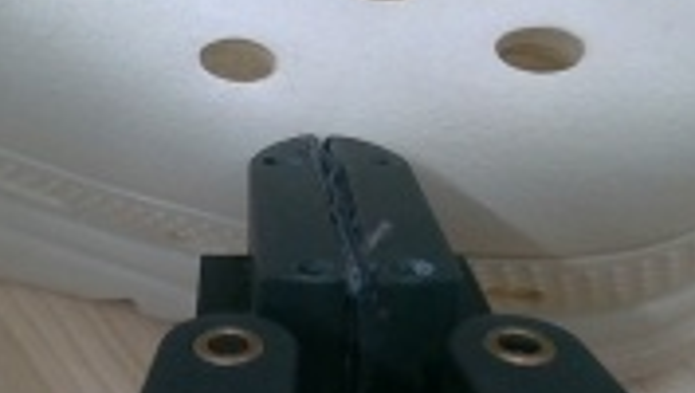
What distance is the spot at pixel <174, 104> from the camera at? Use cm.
10.4cm.
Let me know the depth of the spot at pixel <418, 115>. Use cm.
10.0cm.
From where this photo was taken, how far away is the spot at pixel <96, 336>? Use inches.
6.2in.
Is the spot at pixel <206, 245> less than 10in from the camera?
Yes.
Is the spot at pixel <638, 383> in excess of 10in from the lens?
No.
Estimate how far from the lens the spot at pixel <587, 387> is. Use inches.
2.7in.
